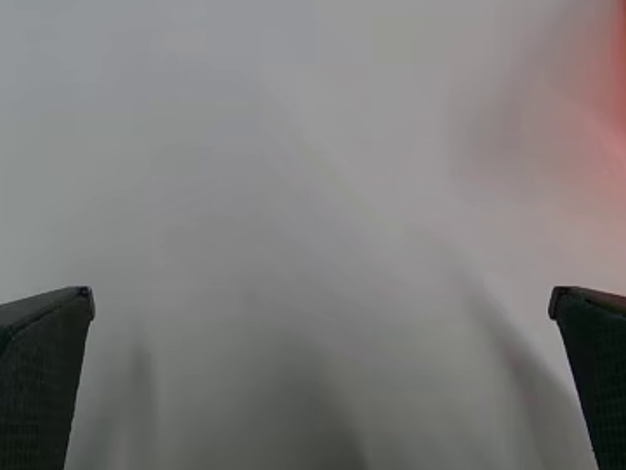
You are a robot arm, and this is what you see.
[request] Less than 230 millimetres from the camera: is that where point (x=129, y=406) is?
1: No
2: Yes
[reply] 2
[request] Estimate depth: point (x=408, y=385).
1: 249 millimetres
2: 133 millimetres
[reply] 2
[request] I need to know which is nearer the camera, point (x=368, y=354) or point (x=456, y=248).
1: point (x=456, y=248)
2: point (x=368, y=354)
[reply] 2
